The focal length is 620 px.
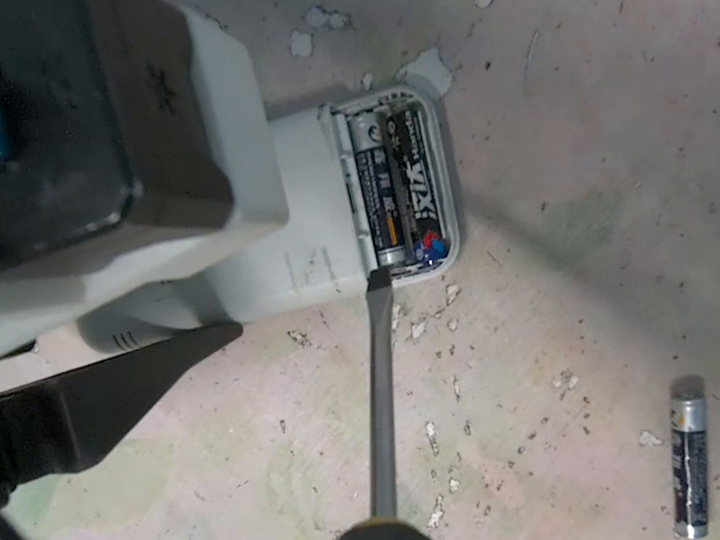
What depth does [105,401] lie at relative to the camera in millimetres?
156

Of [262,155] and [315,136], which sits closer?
[262,155]

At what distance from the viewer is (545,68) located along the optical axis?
0.200m

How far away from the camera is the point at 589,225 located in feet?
0.649

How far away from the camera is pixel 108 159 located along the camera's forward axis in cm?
7.3

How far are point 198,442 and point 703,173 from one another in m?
0.187

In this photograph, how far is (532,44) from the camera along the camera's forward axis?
7.92 inches

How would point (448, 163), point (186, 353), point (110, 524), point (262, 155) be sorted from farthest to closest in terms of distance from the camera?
point (110, 524), point (448, 163), point (186, 353), point (262, 155)

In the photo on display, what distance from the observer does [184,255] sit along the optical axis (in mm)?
103

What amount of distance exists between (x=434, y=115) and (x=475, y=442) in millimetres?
99

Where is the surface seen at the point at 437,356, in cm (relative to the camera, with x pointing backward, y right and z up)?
(-20.8, 2.7, -2.8)

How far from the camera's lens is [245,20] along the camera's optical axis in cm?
22.0

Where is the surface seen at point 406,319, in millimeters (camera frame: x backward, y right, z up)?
(-210, 16, -17)

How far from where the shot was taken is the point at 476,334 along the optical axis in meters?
0.205

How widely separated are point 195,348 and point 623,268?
0.440 feet

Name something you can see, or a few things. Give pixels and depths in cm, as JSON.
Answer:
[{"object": "loose battery", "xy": [689, 459], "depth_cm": 18.3}]

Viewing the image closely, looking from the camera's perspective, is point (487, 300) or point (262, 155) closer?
point (262, 155)

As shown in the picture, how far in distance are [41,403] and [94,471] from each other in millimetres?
103
